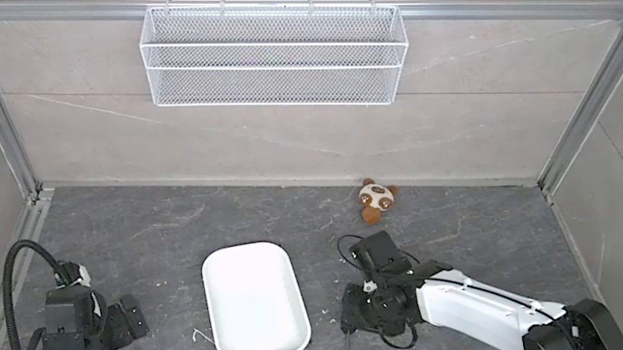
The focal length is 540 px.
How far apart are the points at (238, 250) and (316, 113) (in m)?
0.331
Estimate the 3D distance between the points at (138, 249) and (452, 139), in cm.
71.0
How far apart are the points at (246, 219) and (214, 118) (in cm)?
22.1
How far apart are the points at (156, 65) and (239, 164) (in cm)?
37.3
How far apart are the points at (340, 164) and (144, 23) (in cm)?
53.7
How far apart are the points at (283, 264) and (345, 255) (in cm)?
15.7
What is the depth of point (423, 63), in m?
1.042
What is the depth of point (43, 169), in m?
1.237
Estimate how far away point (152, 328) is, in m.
1.000
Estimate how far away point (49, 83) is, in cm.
105.9
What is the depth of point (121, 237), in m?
1.136
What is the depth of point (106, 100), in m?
1.085
